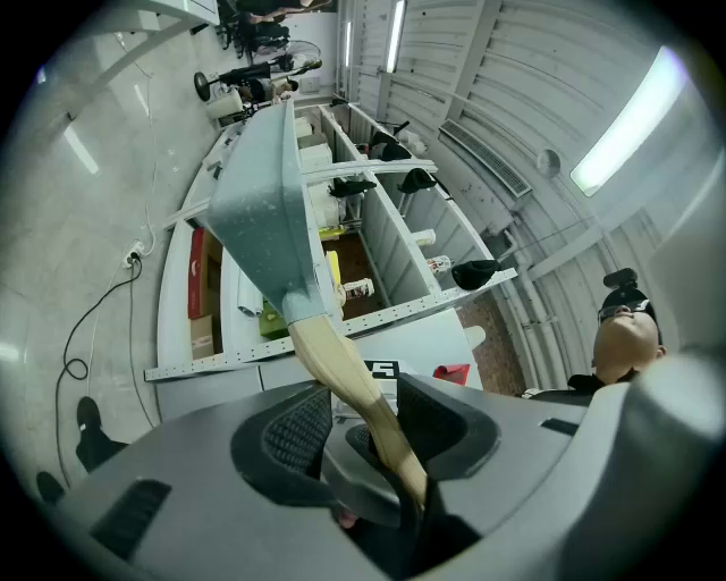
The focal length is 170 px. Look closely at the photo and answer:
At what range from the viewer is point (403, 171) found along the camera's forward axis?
1.034 metres

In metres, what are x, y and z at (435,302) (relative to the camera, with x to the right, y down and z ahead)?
(0.290, 0.042, 0.681)

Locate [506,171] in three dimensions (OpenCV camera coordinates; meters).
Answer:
(1.369, -1.170, 1.167)

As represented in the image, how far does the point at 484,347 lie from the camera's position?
1.402m

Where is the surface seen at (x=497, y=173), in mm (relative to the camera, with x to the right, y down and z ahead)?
(1302, -1178, 1230)

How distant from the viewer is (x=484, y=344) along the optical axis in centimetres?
141.1

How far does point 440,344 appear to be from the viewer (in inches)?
26.76

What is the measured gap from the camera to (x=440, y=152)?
1399 millimetres

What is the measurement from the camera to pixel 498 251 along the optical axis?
4.752ft

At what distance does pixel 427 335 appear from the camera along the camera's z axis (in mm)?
687

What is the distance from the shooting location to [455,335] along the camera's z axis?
0.701m

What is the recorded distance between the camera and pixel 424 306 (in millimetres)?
667

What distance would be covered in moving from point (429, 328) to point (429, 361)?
138 mm

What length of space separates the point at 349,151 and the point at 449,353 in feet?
4.652
